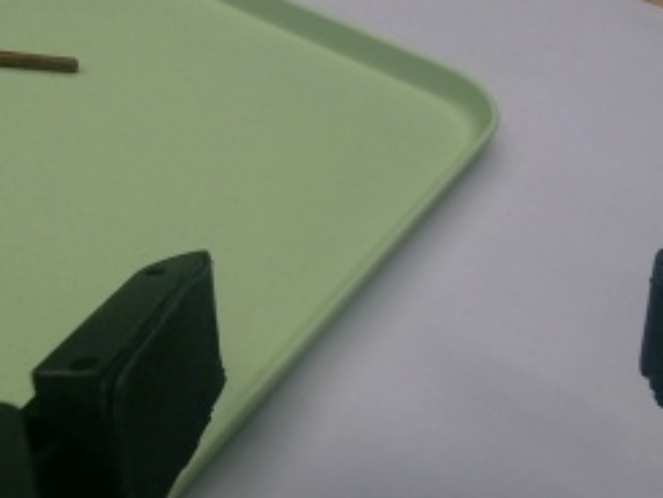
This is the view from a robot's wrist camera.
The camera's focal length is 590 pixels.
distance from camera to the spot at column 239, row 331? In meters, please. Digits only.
0.167

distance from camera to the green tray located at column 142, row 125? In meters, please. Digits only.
0.227

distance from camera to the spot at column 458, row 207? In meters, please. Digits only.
0.214

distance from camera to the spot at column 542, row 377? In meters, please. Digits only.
0.166

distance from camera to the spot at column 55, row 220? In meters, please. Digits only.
0.190

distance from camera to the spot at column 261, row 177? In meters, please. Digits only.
0.213

